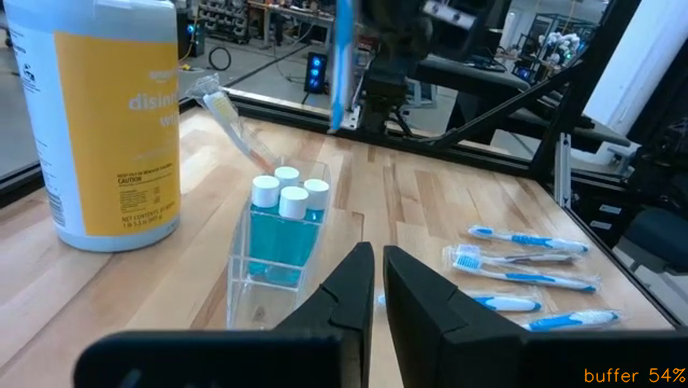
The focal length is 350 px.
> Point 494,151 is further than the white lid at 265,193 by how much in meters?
0.493
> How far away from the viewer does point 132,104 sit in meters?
0.268
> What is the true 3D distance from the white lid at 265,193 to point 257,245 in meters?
0.049
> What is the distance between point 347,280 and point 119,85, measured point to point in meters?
0.265
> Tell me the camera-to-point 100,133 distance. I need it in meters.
0.264
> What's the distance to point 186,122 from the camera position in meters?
0.635
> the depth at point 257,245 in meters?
0.307
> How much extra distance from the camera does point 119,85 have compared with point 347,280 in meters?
0.178
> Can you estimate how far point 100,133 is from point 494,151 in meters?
0.738
